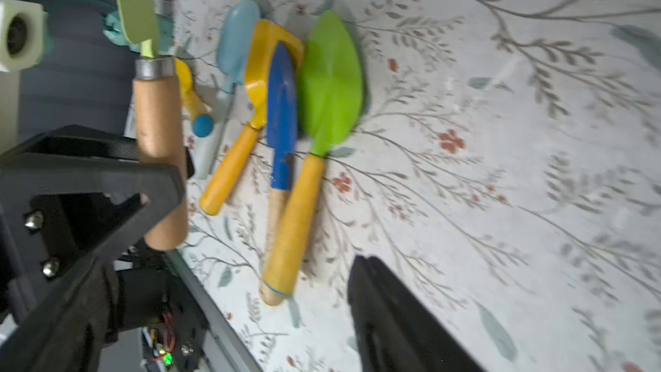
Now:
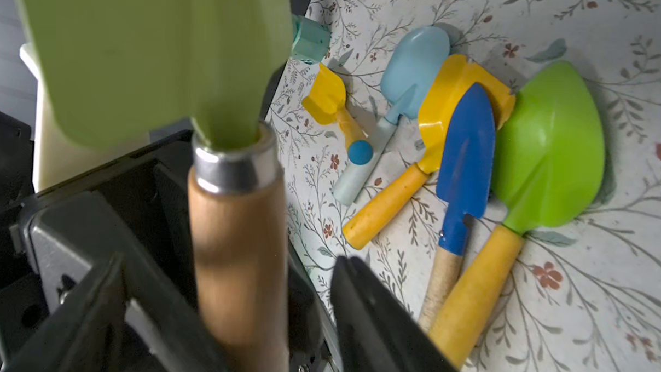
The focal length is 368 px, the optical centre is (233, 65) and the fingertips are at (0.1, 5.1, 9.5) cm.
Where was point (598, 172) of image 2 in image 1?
[360, 91]
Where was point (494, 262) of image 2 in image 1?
[307, 185]
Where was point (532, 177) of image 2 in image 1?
[324, 108]
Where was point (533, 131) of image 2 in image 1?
[319, 71]
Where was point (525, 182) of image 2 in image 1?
[320, 113]
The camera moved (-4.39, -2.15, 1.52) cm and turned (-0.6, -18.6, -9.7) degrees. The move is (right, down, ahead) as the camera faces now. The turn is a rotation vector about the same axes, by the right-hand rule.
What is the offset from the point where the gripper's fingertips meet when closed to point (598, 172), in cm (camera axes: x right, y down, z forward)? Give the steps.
Match in image 1: (360, 91)
Lens distortion: small
With the camera's turn undone = (360, 91) rotated by (0.6, 18.6, 9.7) degrees = (508, 128)
Shift in x = 508 - 598 = -90 px
Pixels from centre = 508 - 233 = 275 px
Depth = (focal length * move right - pixels from centre * move ahead) / shift = (368 * (-4.39) - 275 * 1.52) / (-90) = (-1615.52 - 418) / (-90) = -2033.52 / (-90) = 22.6 cm
Right of the camera ~ 22.5 cm
Down from the camera ~ 6.2 cm
From the fingertips = (right, down, depth) - fingertips = (22.5, 6.2, 22.6) - (0.1, 5.1, 9.5) = (22.4, 1.1, 13.1) cm
Between the fingers? no
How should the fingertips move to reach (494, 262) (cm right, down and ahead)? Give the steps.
Match in image 1: (307, 185)
Lens distortion: small
With the camera's turn undone = (307, 185) rotated by (0.6, 18.6, 9.7) degrees = (419, 218)
Shift in x = 419 - 494 = -75 px
Pixels from centre = 419 - 233 = 186 px
Depth = (focal length * move right - pixels from centre * move ahead) / shift = (368 * (-4.39) - 186 * 1.52) / (-75) = (-1615.52 - 282.72) / (-75) = -1898.24 / (-75) = 25.3 cm
Right of the camera ~ 18.1 cm
Down from the camera ~ 12.7 cm
From the fingertips = (right, down, depth) - fingertips = (18.1, 12.7, 25.3) - (0.1, 5.1, 9.5) = (18.0, 7.6, 15.8) cm
Between the fingers? no
